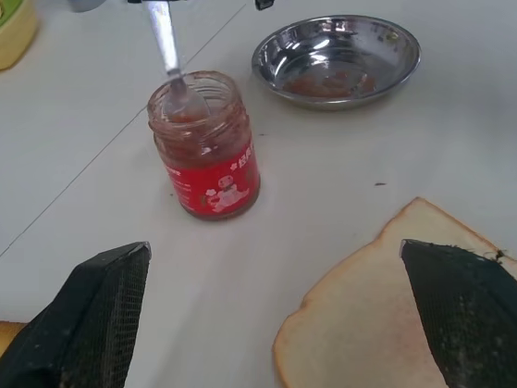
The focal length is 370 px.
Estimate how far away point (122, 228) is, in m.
0.255
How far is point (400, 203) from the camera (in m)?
0.233
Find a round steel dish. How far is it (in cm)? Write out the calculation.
Position in the image: (408, 65)
Endpoints: (252, 62), (418, 62)
Apparent span = 418 - 252 = 166 px
Physical span: about 13.8 cm
Depth = focal length * physical span / apparent span = 370 * 13.8 / 166 = 30.8 cm
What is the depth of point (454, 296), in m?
0.076
